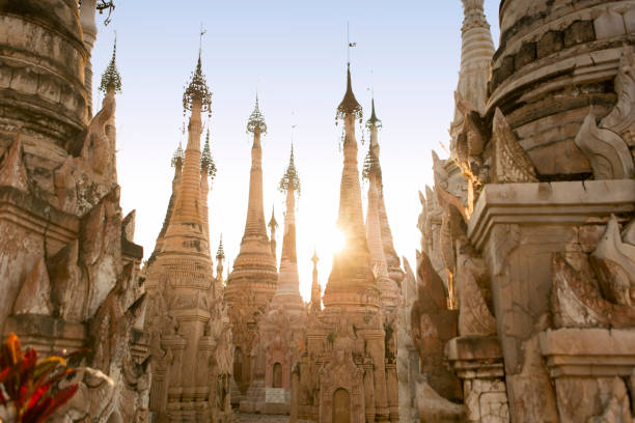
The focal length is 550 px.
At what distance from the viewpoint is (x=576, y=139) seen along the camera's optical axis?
4078 mm

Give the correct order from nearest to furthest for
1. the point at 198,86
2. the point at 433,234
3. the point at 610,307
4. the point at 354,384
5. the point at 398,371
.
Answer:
the point at 610,307
the point at 398,371
the point at 433,234
the point at 354,384
the point at 198,86

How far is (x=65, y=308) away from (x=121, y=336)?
0.69 metres

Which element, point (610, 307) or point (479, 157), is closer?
point (610, 307)

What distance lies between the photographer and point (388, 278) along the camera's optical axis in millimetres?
25062

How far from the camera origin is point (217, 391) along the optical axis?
17.0 metres

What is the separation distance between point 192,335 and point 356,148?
32.7 ft

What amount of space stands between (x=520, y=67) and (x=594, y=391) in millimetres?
2893

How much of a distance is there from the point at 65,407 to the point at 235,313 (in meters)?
26.0

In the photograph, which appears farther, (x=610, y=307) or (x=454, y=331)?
(x=454, y=331)

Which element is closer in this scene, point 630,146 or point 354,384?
point 630,146

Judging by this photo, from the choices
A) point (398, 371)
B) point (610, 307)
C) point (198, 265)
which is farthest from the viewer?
point (198, 265)

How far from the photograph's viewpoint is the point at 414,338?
4.62 meters

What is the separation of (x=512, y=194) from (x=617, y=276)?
0.83m

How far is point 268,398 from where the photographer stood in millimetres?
23609

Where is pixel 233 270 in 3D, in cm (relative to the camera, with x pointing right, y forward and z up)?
(-486, 3181, -341)

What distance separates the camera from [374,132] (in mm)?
37594

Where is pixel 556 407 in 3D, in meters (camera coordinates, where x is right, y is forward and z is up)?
(1.47, 3.37, -1.21)

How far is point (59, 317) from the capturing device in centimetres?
500

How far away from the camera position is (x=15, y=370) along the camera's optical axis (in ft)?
8.15

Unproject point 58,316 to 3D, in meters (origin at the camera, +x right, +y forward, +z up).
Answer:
(-2.37, 5.01, -0.96)

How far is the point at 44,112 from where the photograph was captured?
20.0ft

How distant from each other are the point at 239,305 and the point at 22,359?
2781cm
